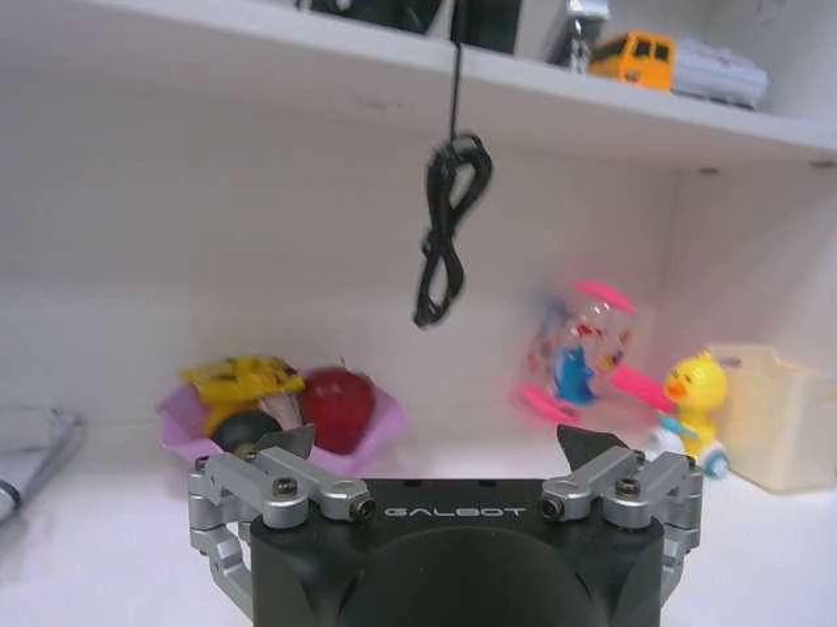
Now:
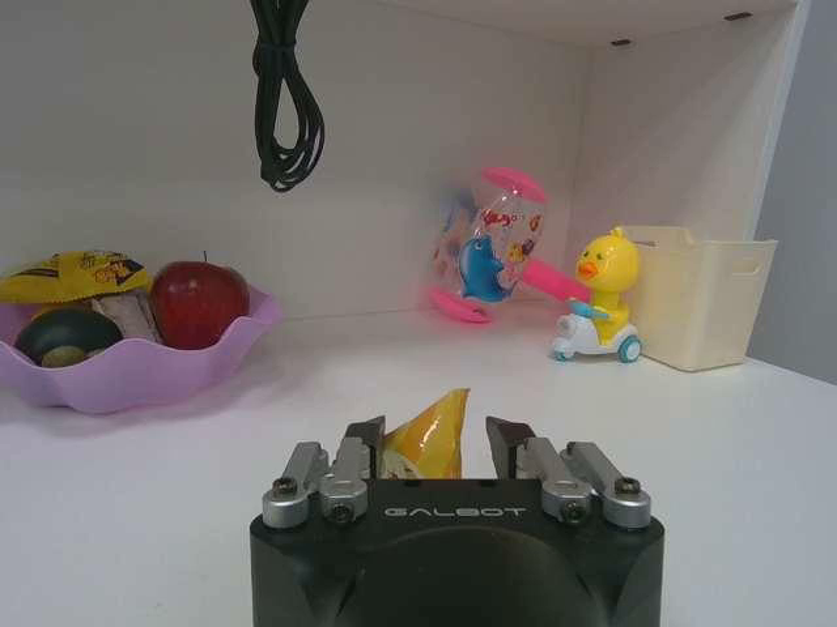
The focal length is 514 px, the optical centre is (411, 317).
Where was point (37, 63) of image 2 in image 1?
[229, 205]
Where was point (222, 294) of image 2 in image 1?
[357, 397]
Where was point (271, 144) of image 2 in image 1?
[425, 299]
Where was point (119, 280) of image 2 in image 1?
[279, 382]
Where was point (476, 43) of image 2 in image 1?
[574, 173]
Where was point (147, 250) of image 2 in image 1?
[289, 347]
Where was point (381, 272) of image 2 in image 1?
[479, 369]
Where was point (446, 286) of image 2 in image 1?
[538, 385]
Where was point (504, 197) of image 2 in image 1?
[596, 310]
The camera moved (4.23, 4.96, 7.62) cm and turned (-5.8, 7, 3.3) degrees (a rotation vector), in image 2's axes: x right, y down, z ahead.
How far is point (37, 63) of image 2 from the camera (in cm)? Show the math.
Match in image 1: (229, 205)
Lens distortion: small
Without the rotation = (229, 205) rotated by (5.8, -7, -3.3) degrees = (140, 155)
Disparity in x = 140 - 37 = 103 px
Pixels from centre = 140 - 411 = -271 px
Depth = (focal length * move right - pixels from centre * move ahead) / disparity = (514 * 4.23 - (-271) * 7.62) / 103 = (2174.22 - (-2065.02)) / 103 = 4239.24 / 103 = 41.2 cm
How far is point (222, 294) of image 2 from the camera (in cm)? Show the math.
Match in image 1: (357, 397)
Lens distortion: small
Without the rotation = (357, 397) rotated by (5.8, -7, -3.3) degrees = (297, 350)
Disparity in x = 297 - 222 = 75 px
Pixels from centre = 297 - 411 = -114 px
Depth = (focal length * move right - pixels from centre * move ahead) / disparity = (514 * 4.23 - (-114) * 7.62) / 75 = (2174.22 - (-868.68)) / 75 = 3042.9 / 75 = 40.6 cm
